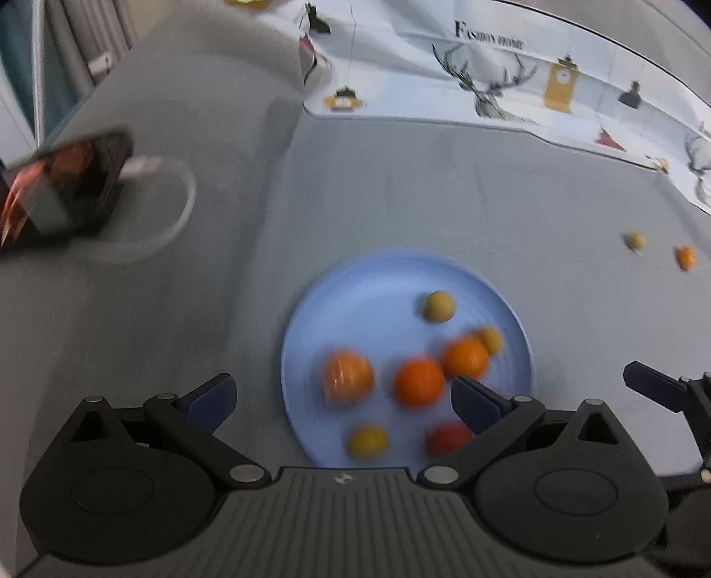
Q1. What's the camera depth reading for the blue plate seen at column 356, row 294?
A1. 0.269m

Q2. distance from the point at column 400, row 421 to the blue plate seen at column 356, row 294?
A2. 0.107m

Q3. How much distance separates the camera from the point at column 383, row 289?
A3. 0.274m

